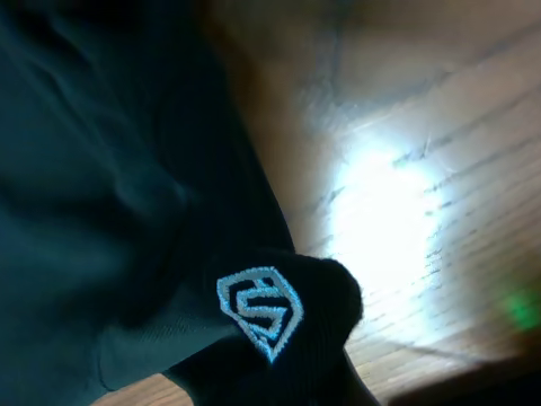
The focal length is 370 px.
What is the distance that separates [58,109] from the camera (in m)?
0.17

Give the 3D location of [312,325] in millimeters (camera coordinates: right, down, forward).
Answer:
(9, 27, 80)

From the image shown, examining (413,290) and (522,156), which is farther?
(413,290)

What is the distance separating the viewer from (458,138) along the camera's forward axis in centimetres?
13.7

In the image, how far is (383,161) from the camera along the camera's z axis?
14.7 cm

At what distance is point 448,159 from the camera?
14.1cm

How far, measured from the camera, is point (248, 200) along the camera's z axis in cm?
15.7

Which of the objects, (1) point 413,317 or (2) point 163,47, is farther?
(1) point 413,317

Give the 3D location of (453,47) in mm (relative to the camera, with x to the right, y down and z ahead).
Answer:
(65, -55, 124)

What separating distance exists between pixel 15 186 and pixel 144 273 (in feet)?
0.25

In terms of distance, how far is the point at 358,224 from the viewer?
0.16 m

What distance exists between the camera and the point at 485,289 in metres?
0.16

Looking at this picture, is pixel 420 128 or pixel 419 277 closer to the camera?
pixel 420 128

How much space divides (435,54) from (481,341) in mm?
141

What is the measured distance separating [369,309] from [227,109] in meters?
0.12

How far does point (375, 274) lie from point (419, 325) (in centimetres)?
3.8

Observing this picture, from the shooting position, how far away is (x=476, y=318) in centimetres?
17.1

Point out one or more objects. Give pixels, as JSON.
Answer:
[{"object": "small white logo", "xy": [262, 308]}]
